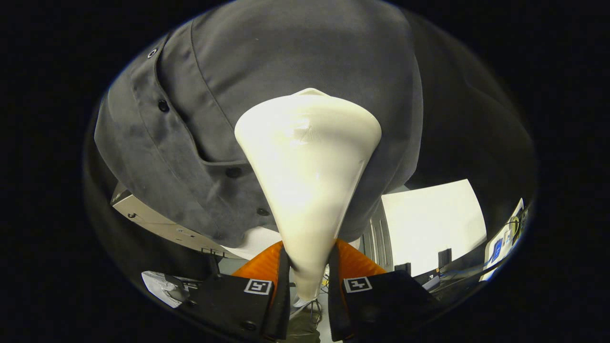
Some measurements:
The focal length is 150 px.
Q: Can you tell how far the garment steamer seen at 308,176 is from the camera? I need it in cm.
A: I'd estimate 11.1 cm.
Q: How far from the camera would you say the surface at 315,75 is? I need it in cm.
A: About 9.9 cm.
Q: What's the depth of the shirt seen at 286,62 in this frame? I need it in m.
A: I'd estimate 0.089 m.
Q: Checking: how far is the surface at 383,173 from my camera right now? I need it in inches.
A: I'd say 6.3 in.
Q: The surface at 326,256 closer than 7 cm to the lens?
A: no
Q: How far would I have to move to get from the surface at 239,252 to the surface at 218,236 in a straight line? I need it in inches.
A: Around 4.8 in, point to point.
